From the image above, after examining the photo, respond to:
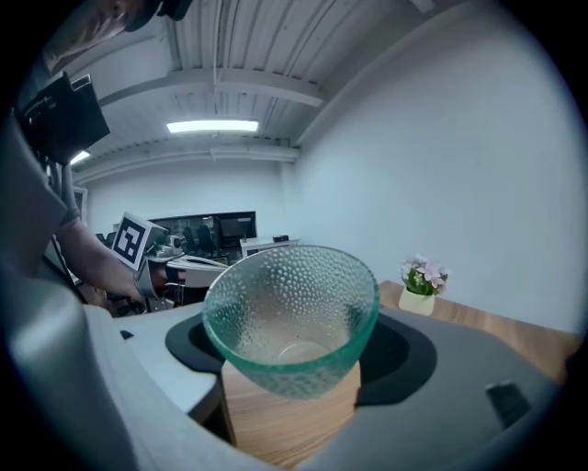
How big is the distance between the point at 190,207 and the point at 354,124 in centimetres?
324.6

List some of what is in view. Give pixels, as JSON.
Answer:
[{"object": "cup", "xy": [289, 314]}]

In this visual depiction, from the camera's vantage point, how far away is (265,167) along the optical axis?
3.005 metres

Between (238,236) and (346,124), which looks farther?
(238,236)

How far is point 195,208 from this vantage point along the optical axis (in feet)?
8.534

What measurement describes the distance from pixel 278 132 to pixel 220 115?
121.9cm

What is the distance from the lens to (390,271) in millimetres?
1137

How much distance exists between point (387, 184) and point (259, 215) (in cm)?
260.7

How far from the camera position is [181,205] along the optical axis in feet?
8.140

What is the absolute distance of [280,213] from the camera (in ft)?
10.660

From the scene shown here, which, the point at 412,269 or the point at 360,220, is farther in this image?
the point at 360,220

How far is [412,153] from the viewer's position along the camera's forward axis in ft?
2.565

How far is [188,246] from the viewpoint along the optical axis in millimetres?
2765

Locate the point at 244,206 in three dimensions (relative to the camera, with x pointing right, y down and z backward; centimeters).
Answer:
(-111.0, -57.6, -297.0)

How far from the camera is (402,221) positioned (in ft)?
3.215

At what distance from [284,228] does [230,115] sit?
254.6cm

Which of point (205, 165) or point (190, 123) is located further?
point (205, 165)

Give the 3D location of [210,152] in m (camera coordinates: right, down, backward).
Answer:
(-1.413, -1.351, -1.945)
